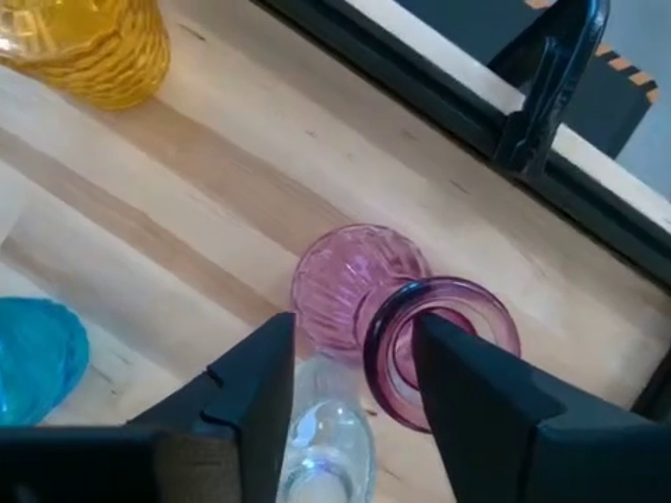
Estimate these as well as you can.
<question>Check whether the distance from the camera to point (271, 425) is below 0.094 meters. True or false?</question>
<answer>True</answer>
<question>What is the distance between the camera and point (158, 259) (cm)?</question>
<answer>23.1 centimeters</answer>
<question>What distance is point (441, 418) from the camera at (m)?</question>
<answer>0.092 meters</answer>
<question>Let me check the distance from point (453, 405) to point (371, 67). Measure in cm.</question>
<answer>18.8 centimeters</answer>
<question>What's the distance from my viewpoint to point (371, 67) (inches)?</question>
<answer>9.0 inches</answer>
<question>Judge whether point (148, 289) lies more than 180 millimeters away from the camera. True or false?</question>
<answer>True</answer>
